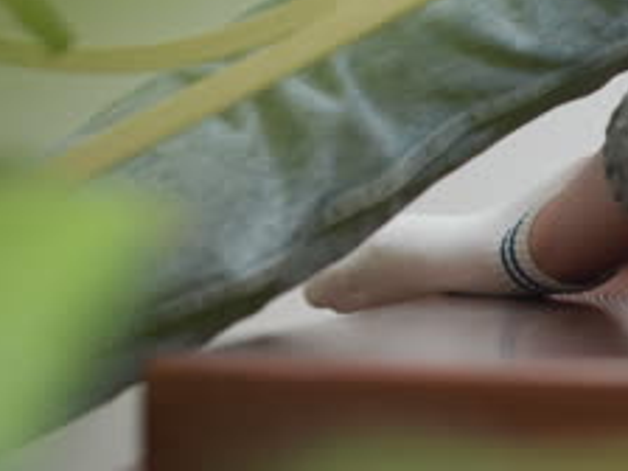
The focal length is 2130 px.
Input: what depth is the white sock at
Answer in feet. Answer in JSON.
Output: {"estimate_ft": 5.7}
